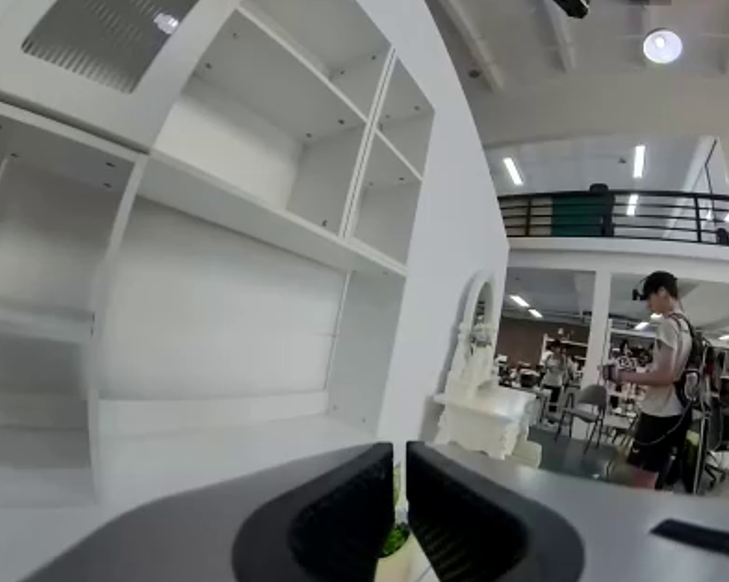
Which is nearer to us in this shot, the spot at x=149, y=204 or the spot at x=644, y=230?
Closer: the spot at x=149, y=204
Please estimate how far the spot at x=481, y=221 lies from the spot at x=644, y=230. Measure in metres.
Estimated: 3.31 m.
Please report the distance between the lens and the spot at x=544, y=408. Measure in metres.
Maybe 3.49 m.
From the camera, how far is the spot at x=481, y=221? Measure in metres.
It's 1.86 m away.
